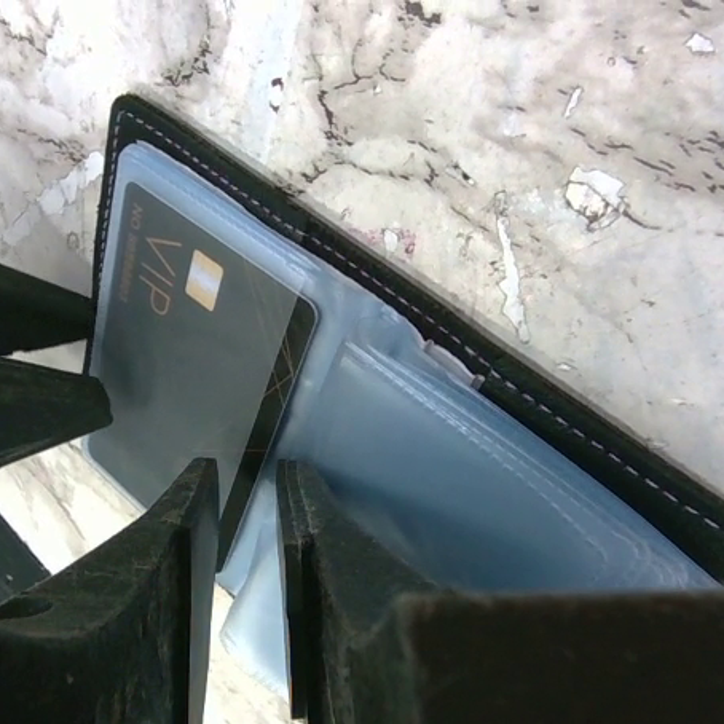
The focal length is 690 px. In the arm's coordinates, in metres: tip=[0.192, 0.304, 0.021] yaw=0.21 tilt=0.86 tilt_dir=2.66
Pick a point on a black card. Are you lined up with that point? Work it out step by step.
Black card: at (204, 327)
Going straight down, the gripper lands at: (258, 468)
Error right in the picture ≈ -0.013 m
Error up in the picture ≈ 0.029 m
Picture right, in the arm's axes = (cos(yaw), sin(yaw)) = (cos(0.21), sin(0.21)) = (0.978, 0.208)
Picture up, in the arm's axes = (-sin(yaw), cos(yaw)) = (-0.208, 0.978)
Move = error right × picture right + error up × picture up = -0.013 × (0.978, 0.208) + 0.029 × (-0.208, 0.978) = (-0.019, 0.026) m
New position = tip + move = (0.192, 0.304) + (-0.019, 0.026) = (0.173, 0.330) m
Length of the move = √((-0.019)² + 0.026²) = 0.032 m
Lined up (within 0.02 m)? 0.032 ≥ 0.02, so no
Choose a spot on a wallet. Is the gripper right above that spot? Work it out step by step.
Wallet: at (279, 351)
Going straight down, the gripper lands at: (258, 468)
Error right in the picture ≈ 0.007 m
Error up in the picture ≈ 0.028 m
Picture right, in the arm's axes = (cos(yaw), sin(yaw)) = (cos(0.21), sin(0.21)) = (0.978, 0.208)
Picture up, in the arm's axes = (-sin(yaw), cos(yaw)) = (-0.208, 0.978)
Move = error right × picture right + error up × picture up = 0.007 × (0.978, 0.208) + 0.028 × (-0.208, 0.978) = (0.001, 0.029) m
New position = tip + move = (0.192, 0.304) + (0.001, 0.029) = (0.193, 0.333) m
Length of the move = √(0.001² + 0.029²) = 0.029 m
Lined up (within 0.02 m)? 0.029 ≥ 0.02, so no
